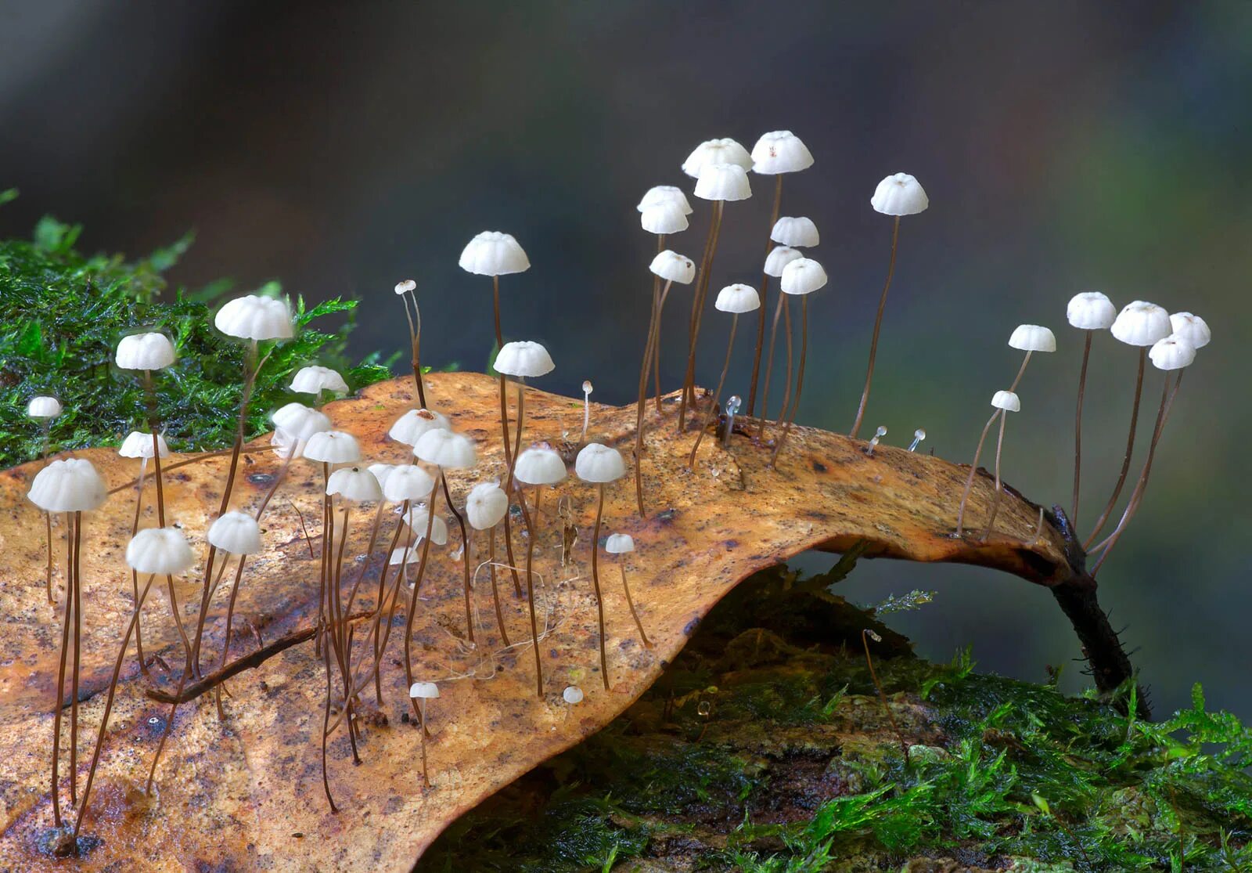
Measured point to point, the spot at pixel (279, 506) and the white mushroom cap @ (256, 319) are 2.5 centimeters apart.
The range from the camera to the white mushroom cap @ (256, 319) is 12.2 centimeters.
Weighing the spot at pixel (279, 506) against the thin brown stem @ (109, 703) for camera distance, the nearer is the thin brown stem @ (109, 703).
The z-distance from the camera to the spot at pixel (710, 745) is 12.6 centimeters.
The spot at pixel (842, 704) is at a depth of 13.2 centimeters.
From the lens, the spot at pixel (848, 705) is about 13.2 centimeters away.
